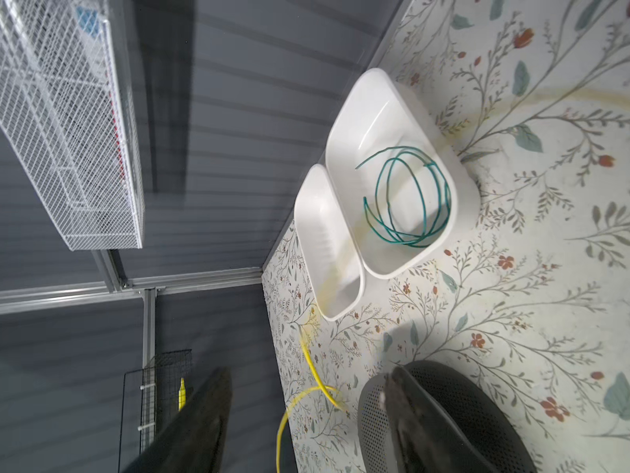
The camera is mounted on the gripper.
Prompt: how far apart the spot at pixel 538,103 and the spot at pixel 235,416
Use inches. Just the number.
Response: 37.2

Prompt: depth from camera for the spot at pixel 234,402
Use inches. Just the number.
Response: 32.2

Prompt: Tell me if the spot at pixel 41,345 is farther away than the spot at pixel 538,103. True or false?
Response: true

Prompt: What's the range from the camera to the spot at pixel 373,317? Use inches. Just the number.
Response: 17.9

